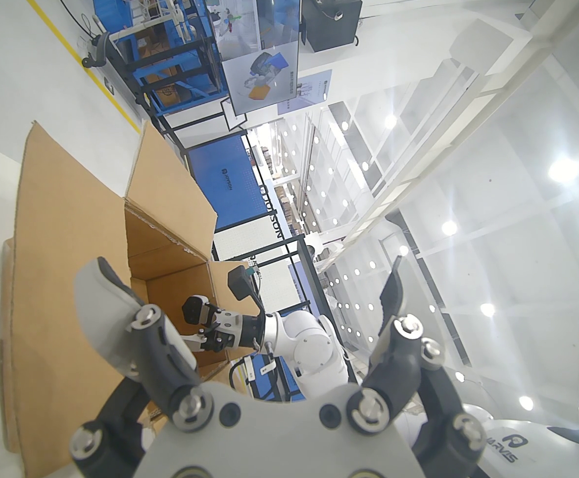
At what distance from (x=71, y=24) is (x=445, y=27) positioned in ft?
14.521

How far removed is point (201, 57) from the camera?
2.214 meters

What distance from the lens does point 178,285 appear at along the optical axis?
0.524 m

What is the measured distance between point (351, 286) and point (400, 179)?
3.556m

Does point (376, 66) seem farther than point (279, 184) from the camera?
No

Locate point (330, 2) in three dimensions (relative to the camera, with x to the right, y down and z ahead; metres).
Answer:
(0.486, -2.757, 2.683)

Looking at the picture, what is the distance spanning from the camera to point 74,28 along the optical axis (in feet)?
5.271

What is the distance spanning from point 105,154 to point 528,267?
5783 mm

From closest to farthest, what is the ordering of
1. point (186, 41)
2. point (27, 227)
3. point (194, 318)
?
point (27, 227) < point (194, 318) < point (186, 41)

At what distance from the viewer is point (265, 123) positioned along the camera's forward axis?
368.4cm

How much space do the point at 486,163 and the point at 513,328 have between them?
2959 millimetres

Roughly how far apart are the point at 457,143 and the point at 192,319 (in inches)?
210.92

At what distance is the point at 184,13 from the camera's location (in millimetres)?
2468

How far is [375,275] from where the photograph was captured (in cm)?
678.6

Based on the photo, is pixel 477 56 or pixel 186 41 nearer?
pixel 186 41

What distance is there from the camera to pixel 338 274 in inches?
287.90

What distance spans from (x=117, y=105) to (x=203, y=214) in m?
2.335

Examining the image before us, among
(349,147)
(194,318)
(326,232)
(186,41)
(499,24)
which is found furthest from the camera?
(326,232)

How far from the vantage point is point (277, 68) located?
2505 millimetres

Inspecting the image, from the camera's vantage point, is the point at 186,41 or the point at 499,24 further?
the point at 499,24

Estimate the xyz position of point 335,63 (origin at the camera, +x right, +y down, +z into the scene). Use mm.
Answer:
(620, -2339, 3167)

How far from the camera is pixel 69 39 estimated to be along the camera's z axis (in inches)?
59.34

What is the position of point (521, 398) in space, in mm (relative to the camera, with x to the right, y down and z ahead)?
(4259, 2900, 3873)
